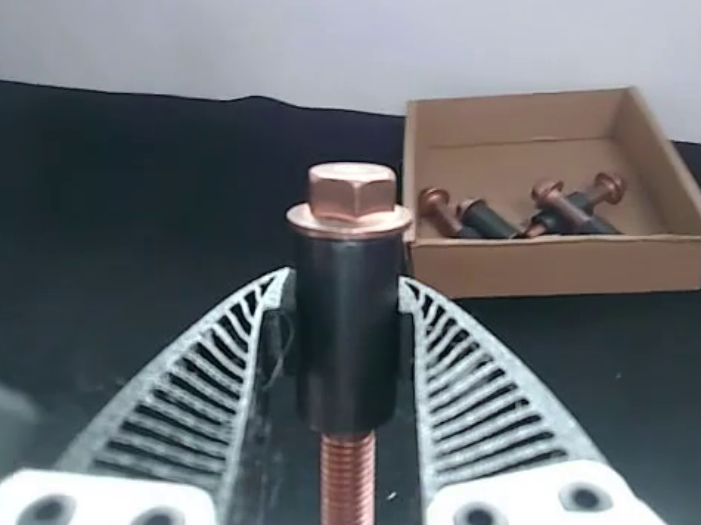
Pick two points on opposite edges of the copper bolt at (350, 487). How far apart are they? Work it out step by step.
Actual size ≈ 1.0 cm
Edges: (322, 487), (374, 487)
Apparent size = 374 − 322 = 52 px
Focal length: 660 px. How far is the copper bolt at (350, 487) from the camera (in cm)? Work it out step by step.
Depth = focal length × actual size ÷ apparent size = 660 × 1.0 ÷ 52 = 12.7 cm
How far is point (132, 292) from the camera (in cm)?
38.7
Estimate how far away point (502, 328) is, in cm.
33.9
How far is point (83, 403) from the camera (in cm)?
32.6
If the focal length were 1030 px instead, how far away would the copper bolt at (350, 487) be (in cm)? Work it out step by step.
Depth = focal length × actual size ÷ apparent size = 1030 × 1.0 ÷ 52 = 19.8 cm
